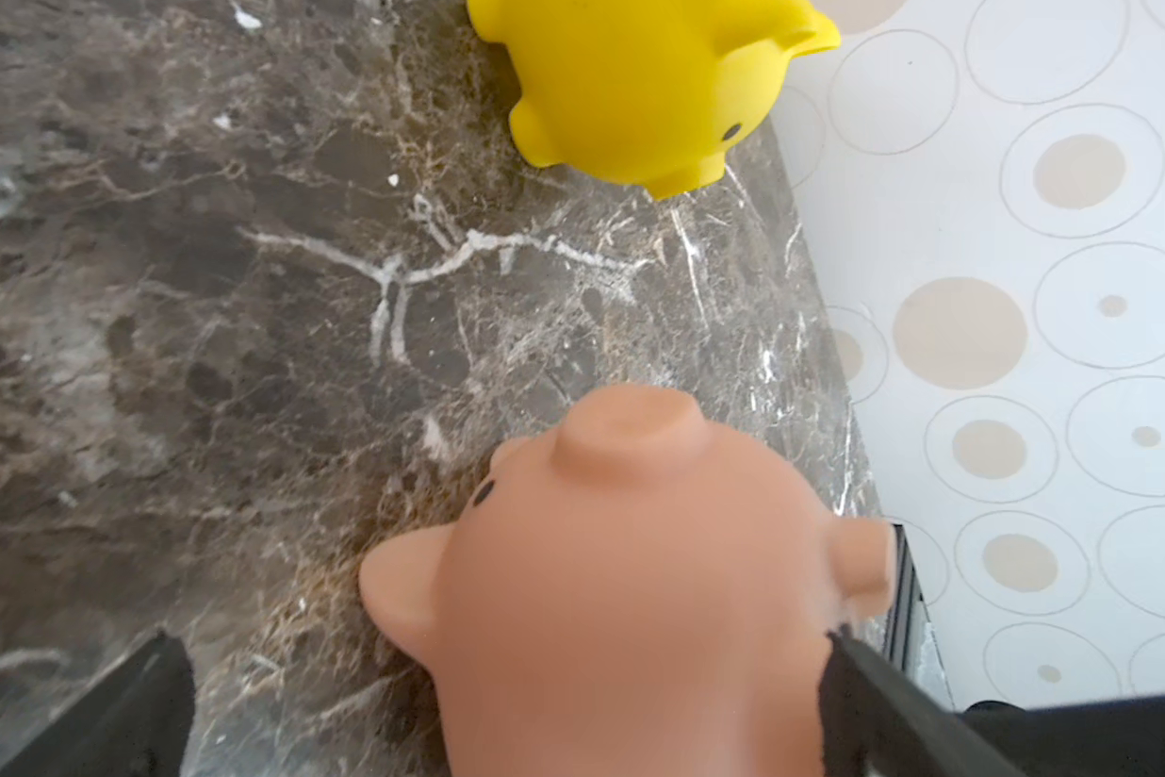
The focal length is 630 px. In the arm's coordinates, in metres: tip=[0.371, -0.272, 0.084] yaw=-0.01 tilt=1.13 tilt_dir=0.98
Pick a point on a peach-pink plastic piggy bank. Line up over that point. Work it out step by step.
Peach-pink plastic piggy bank: at (629, 599)
Going straight down, the gripper lands at: (257, 647)
Offset right in the picture ≈ 0.032 m
Offset up in the picture ≈ 0.009 m
Picture right, in the arm's axes = (cos(yaw), sin(yaw)) = (cos(-0.01), sin(-0.01)) = (1.000, -0.010)
Picture up, in the arm's axes = (-sin(yaw), cos(yaw)) = (0.010, 1.000)
Move = offset right * picture right + offset up * picture up = 0.032 * (1.000, -0.010) + 0.009 * (0.010, 1.000) = (0.032, 0.009) m
New position = tip + move = (0.371, -0.272) + (0.032, 0.009) = (0.403, -0.263) m
Length of the move = sqrt(0.032^2 + 0.009^2) = 0.033 m
Lined up before moving (within 0.02 m)? 0.033 >= 0.02, so no
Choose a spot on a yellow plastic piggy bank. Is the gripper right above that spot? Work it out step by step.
Yellow plastic piggy bank: at (648, 17)
Going straight down, the gripper lands at: (257, 647)
Offset right in the picture ≈ 0.070 m
Offset up in the picture ≈ 0.174 m
Picture right, in the arm's axes = (cos(yaw), sin(yaw)) = (cos(-0.01), sin(-0.01)) = (1.000, -0.010)
Picture up, in the arm's axes = (-sin(yaw), cos(yaw)) = (0.010, 1.000)
Move = offset right * picture right + offset up * picture up = 0.070 * (1.000, -0.010) + 0.174 * (0.010, 1.000) = (0.072, 0.173) m
New position = tip + move = (0.371, -0.272) + (0.072, 0.173) = (0.443, -0.099) m
Length of the move = sqrt(0.072^2 + 0.173^2) = 0.187 m
Lined up (within 0.02 m)? 0.187 >= 0.02, so no
